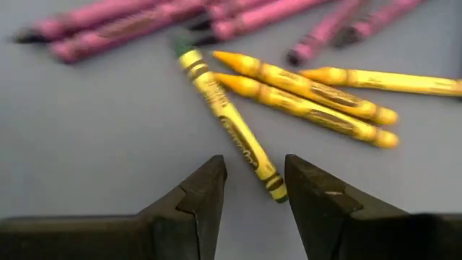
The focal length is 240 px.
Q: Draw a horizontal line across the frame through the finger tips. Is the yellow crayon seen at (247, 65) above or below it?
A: Above
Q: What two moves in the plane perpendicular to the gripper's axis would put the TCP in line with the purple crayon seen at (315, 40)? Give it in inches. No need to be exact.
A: Right by 1 inch, then up by 2 inches
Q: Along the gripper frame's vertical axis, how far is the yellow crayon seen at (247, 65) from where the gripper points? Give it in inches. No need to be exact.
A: Up by 2 inches
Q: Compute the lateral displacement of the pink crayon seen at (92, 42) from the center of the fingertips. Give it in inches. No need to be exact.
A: Left by 3 inches
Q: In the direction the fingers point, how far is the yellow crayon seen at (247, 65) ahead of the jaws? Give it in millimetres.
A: Roughly 16 millimetres
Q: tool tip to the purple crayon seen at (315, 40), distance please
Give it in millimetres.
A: Roughly 69 millimetres
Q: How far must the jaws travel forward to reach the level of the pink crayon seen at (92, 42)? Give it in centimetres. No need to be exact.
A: Roughly 1 centimetre
